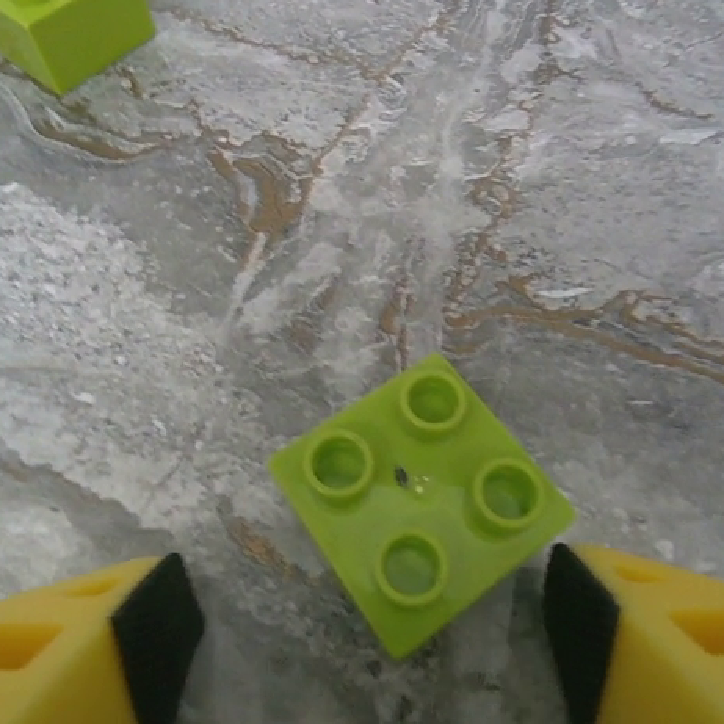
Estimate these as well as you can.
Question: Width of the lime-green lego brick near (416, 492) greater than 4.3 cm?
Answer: No

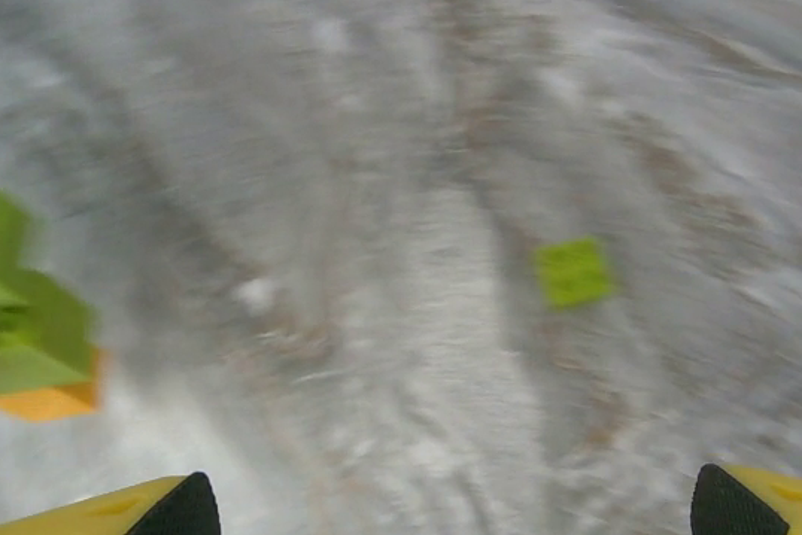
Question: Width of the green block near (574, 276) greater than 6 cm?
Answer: No

